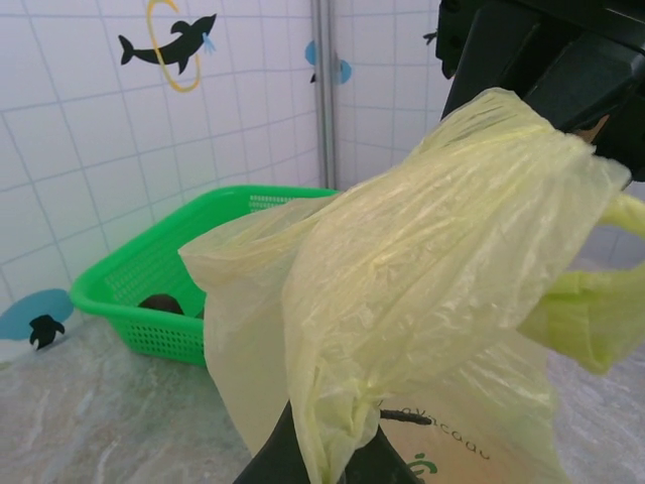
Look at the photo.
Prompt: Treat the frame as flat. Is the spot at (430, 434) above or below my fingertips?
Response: below

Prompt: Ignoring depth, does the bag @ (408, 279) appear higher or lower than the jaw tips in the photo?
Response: higher

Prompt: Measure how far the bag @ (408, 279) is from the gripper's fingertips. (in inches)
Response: 1.3 inches

